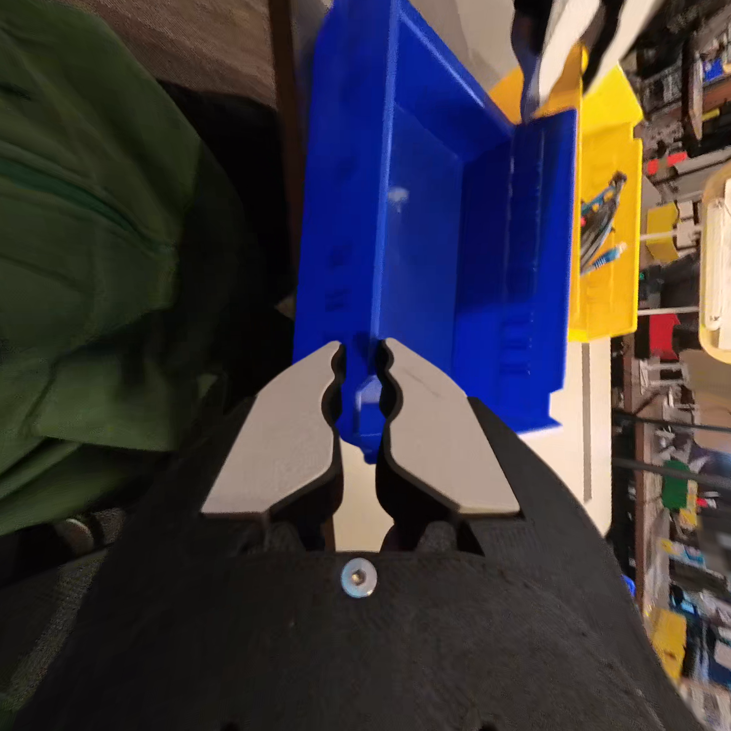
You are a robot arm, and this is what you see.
Range to point (91, 14)?
a. 20.2 cm
b. 42.4 cm
Answer: a. 20.2 cm
Range to point (66, 383)?
a. 18.4 cm
b. 37.7 cm
c. 26.3 cm
Answer: a. 18.4 cm
Range to point (312, 206)?
a. 4.7 cm
b. 18.4 cm
c. 2.4 cm
d. 9.3 cm
Answer: b. 18.4 cm
Range to point (685, 399)?
a. 178.5 cm
b. 92.4 cm
Answer: a. 178.5 cm
